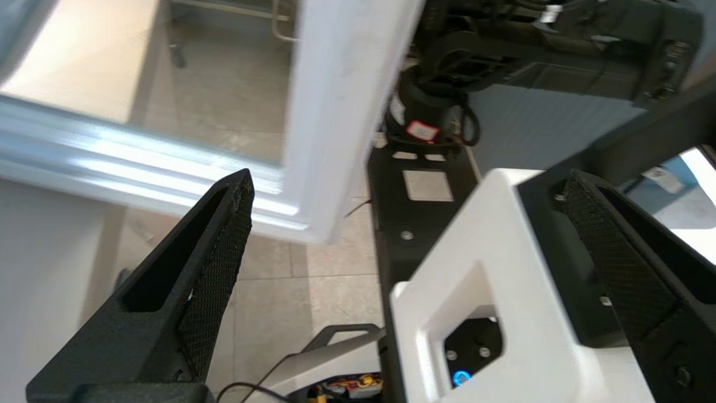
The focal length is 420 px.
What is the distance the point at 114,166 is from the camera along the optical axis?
0.368 meters

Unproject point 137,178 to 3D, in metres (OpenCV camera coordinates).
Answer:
(-0.189, -0.019, 0.365)

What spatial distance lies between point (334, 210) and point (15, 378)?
262 millimetres

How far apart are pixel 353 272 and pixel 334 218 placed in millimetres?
1338

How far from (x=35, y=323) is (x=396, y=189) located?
0.394 meters

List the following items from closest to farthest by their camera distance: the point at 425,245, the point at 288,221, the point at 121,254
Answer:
the point at 288,221, the point at 121,254, the point at 425,245

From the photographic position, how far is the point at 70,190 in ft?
1.223

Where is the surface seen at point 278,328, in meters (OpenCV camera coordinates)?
(-0.271, 0.432, 1.439)

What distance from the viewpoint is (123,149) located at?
0.375m

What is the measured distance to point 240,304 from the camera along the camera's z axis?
4.627ft

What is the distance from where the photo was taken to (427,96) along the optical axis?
561 millimetres

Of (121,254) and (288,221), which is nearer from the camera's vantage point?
(288,221)

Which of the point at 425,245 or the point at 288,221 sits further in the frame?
the point at 425,245

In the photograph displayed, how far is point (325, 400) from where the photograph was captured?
1042 millimetres

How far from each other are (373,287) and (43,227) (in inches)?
53.04

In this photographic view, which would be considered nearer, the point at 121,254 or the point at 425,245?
the point at 121,254

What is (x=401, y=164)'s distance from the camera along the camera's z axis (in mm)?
588

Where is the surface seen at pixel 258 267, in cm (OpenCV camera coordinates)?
(-36.2, 24.0, 153.6)

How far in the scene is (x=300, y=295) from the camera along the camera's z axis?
154.7 centimetres

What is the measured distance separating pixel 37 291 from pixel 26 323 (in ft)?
0.090

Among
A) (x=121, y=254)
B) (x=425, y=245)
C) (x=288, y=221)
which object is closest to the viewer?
(x=288, y=221)

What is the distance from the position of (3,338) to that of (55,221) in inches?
4.27

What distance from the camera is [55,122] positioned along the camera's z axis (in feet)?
1.235
